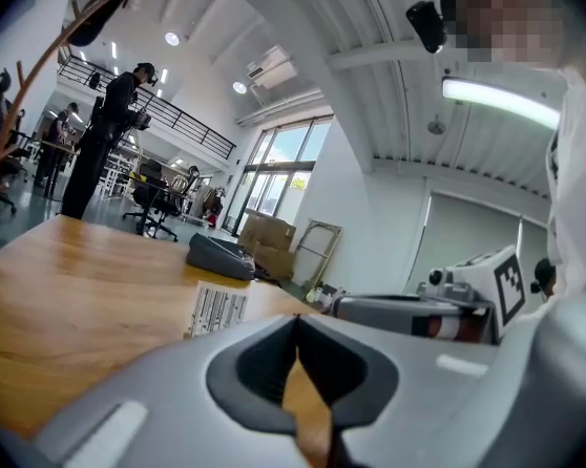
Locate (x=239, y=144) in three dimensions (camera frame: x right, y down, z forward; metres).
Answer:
(-2.192, -3.740, 5.909)

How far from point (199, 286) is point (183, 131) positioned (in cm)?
659.4

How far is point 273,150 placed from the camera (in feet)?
16.104

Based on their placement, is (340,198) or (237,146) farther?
(237,146)

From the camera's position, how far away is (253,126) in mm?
5737

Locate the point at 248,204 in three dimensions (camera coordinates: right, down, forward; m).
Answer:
(-1.448, -0.977, 5.002)

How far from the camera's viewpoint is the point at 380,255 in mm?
2269

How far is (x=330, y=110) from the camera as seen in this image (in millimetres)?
3701

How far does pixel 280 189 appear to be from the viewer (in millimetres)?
4333

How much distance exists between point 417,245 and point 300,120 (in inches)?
189.65

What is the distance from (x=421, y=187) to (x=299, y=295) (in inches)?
102.13

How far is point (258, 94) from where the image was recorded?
4.278 metres

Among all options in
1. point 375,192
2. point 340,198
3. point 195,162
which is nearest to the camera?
point 375,192

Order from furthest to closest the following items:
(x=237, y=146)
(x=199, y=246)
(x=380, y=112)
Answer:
1. (x=237, y=146)
2. (x=380, y=112)
3. (x=199, y=246)

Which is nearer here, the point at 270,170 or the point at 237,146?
the point at 270,170

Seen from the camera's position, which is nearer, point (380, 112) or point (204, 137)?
point (380, 112)

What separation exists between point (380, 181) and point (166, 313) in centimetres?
309.1

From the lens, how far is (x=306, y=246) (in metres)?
3.022

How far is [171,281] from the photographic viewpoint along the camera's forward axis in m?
0.412

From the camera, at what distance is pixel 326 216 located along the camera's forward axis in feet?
9.758

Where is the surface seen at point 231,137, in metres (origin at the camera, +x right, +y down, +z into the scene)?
(-2.503, -3.946, 5.691)

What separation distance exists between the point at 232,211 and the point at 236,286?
5293mm

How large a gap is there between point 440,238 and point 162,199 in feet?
13.844
